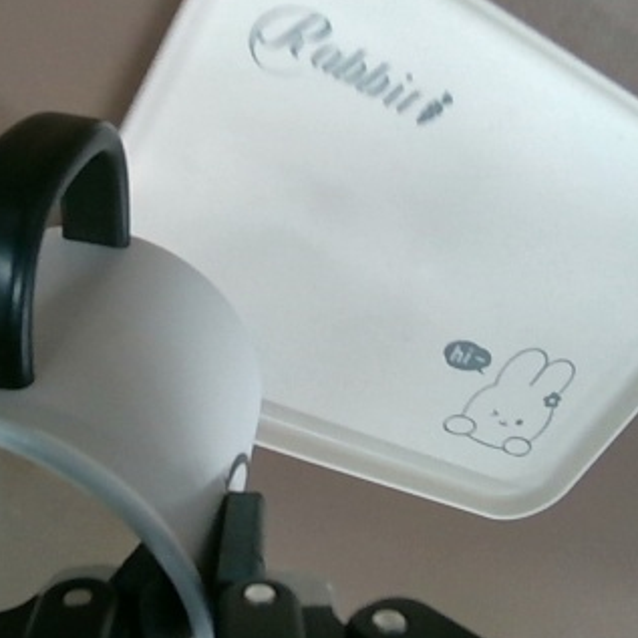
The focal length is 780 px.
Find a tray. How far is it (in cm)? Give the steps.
Pixel: (473, 250)
Endpoints: (267, 445), (535, 34)
Span in the image = √((535 - 267)² + (445 - 34)²) = 491 px
Real span ≈ 22.0 cm
Distance = focal length · real span / span in the image = 780 · 22.0 / 491 = 34.9 cm
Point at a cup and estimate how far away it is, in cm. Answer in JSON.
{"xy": [57, 421], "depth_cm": 11.4}
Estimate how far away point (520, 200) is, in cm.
34.6
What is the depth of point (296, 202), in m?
0.327
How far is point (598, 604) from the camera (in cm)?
50.0
